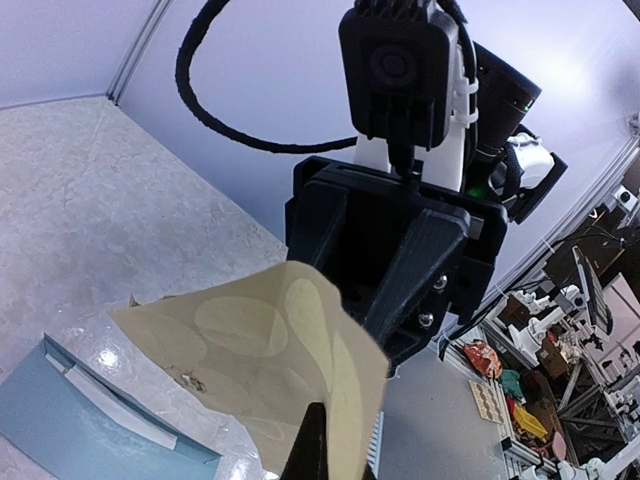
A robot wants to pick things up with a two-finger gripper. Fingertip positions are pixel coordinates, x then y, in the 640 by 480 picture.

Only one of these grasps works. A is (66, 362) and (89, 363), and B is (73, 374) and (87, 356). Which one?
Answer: B

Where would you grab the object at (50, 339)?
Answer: [[60, 365], [72, 347]]

